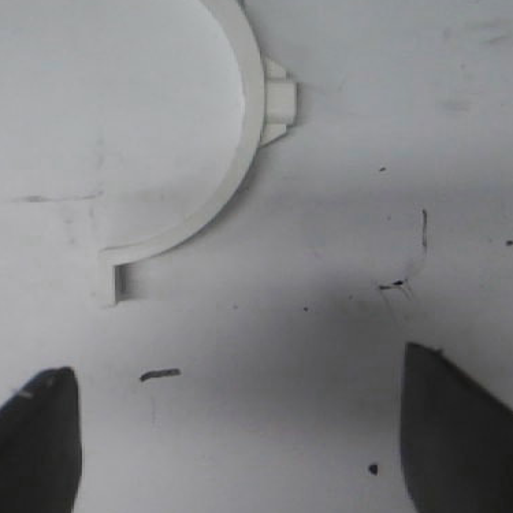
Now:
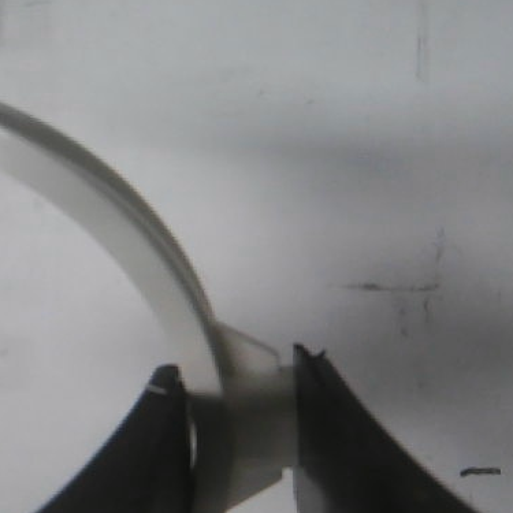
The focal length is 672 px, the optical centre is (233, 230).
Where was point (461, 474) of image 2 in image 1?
[141, 378]
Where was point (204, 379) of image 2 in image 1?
moved
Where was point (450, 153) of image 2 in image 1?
[102, 62]
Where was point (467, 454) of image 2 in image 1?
[145, 358]
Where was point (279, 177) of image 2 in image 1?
out of view
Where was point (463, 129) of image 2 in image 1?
[111, 38]
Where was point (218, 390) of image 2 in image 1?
moved
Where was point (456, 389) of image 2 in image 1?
[129, 293]
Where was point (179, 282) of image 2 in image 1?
moved
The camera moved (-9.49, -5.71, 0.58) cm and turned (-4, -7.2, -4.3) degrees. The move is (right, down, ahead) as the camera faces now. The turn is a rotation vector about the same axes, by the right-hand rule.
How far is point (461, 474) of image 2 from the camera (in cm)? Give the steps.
Same point in image 1: (141, 378)
Lens distortion: small
Without the rotation = (141, 378) rotated by (4, 7.2, 4.3) degrees = (218, 324)
Parallax in x = 218 - 461 = -243 px
Pixels from centre = 218 - 233 = -15 px
Depth = (focal length · move right - pixels from centre · move ahead) / parallax = (672 · (-9.49) - (-15) · 0.58) / (-243) = (-6377.28 - (-8.7)) / (-243) = -6368.58 / (-243) = 26.2 cm
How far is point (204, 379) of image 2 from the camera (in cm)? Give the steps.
Same point in image 1: it moved, so can't triangulate
Depth ≈ 10.6 cm
